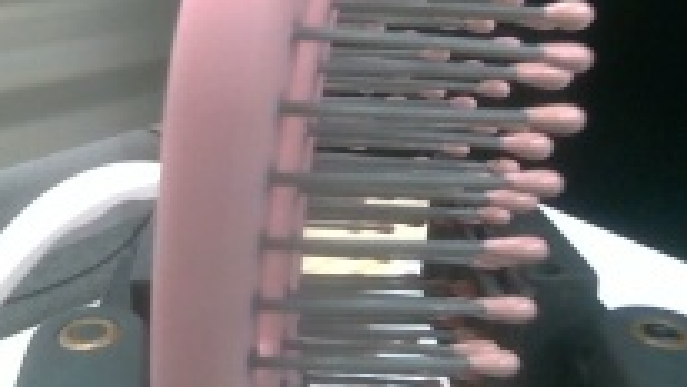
**Question:** Along the viewing direction, how far away is the spot at [638, 355], in centimeters?
**Answer:** 7.6

**Question:** How far into the scene is the spot at [501, 268], counting from the camera, in centimeters?
**Answer:** 8.5

**Question:** Given the spot at [218, 225] and the spot at [51, 138], return the one closer to the camera.
**Answer:** spot at [218, 225]

**Question:** Estimate depth: the spot at [285, 88]. In centimeters, please.
**Answer:** 6.4

**Question:** How far away from the viewer does the spot at [138, 48] sit, in centimeters?
**Answer:** 155.6

